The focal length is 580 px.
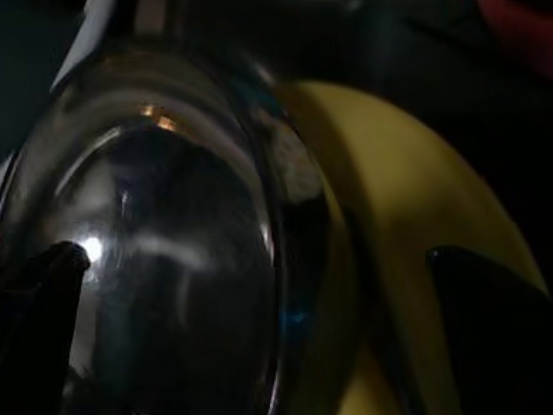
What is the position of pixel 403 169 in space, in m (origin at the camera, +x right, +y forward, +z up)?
(0.038, 0.182, 0.012)

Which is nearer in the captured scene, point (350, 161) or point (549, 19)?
point (350, 161)

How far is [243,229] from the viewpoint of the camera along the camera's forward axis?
0.506 feet

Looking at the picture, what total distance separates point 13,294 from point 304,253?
0.072 meters

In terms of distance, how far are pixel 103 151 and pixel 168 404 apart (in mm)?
90

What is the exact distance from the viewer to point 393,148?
0.607 feet

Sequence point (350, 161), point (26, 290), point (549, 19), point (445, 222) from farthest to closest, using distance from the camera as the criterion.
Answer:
point (549, 19) > point (350, 161) > point (445, 222) > point (26, 290)

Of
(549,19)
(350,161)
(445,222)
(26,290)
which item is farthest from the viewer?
(549,19)

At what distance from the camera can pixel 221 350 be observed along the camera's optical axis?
0.160 metres

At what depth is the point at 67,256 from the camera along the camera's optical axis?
0.105 meters

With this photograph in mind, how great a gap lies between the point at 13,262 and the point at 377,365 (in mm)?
140

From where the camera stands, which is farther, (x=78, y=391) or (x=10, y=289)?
(x=78, y=391)

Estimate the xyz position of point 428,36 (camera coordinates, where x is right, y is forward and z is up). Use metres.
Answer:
(0.098, 0.388, 0.112)

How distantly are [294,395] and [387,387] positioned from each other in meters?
0.056

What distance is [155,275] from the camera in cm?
18.8

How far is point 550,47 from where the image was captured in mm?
295

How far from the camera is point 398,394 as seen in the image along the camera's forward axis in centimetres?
17.3

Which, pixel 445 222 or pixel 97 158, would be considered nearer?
pixel 445 222

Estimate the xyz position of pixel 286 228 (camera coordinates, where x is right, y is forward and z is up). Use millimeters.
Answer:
(2, 135, -4)

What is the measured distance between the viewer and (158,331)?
183 millimetres

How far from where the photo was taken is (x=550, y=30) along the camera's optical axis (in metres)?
0.290

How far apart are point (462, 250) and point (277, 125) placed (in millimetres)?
59

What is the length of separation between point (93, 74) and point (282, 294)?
0.113 m
